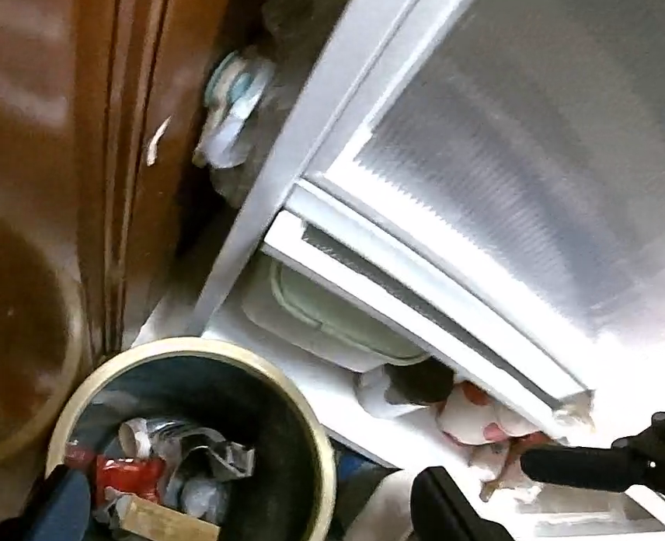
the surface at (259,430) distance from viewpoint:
46.0 cm
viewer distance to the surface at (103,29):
11.7 cm
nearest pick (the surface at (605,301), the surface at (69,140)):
The surface at (69,140)
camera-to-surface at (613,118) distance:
17.8 cm
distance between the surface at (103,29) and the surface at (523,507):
66.0 cm
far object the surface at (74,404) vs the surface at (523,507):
The surface at (523,507)
